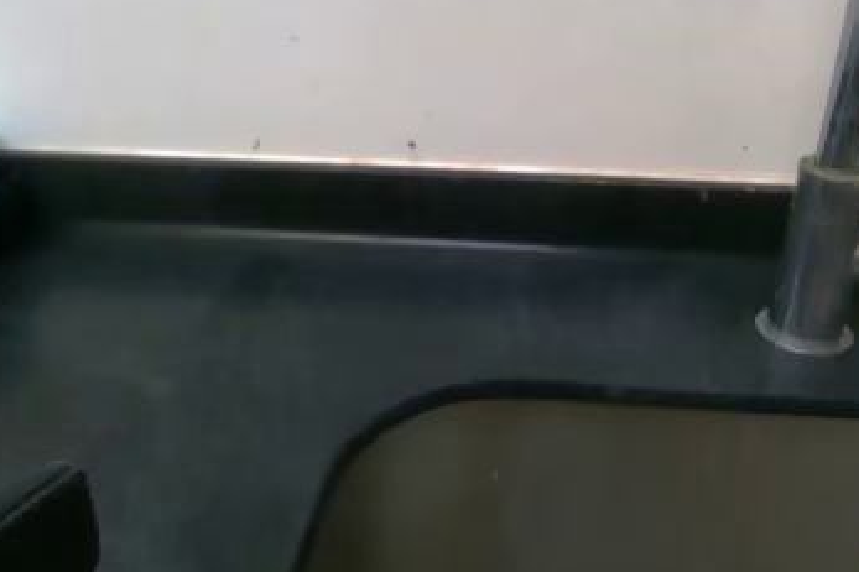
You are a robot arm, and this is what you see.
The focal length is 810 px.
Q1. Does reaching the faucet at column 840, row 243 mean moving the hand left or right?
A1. Right.

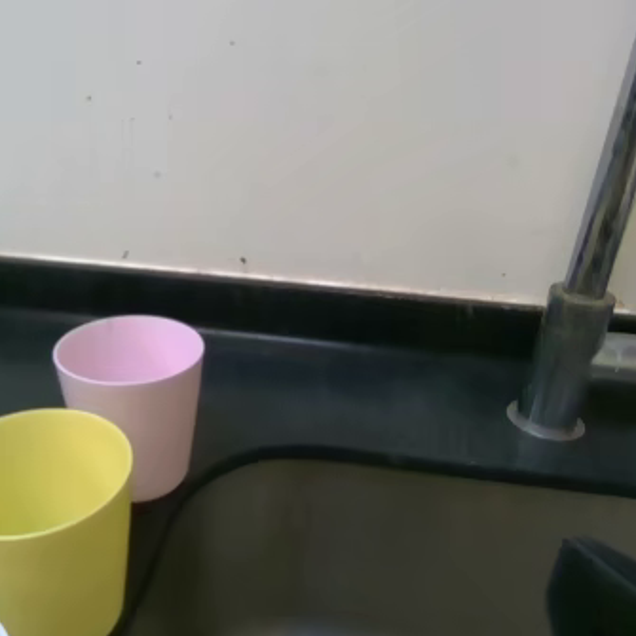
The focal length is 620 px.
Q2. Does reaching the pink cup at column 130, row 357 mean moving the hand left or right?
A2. Left.

